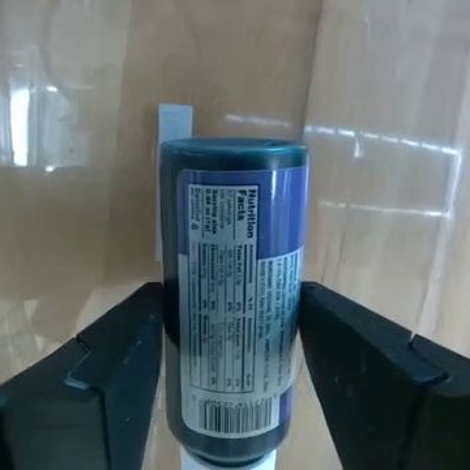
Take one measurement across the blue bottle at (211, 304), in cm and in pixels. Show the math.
Real span ≈ 3.0 cm
Edges: (163, 304), (299, 304)
Span in the image = 299 - 163 = 136 px
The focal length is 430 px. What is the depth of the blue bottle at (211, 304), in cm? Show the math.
Distance from the camera = focal length * real span / span in the image = 430 * 3.0 / 136 = 9.5 cm
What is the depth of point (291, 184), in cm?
8.5
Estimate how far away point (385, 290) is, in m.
0.14
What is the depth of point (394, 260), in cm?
13.8
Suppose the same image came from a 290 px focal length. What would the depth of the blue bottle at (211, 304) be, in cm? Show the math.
Distance from the camera = focal length * real span / span in the image = 290 * 3.0 / 136 = 6.4 cm
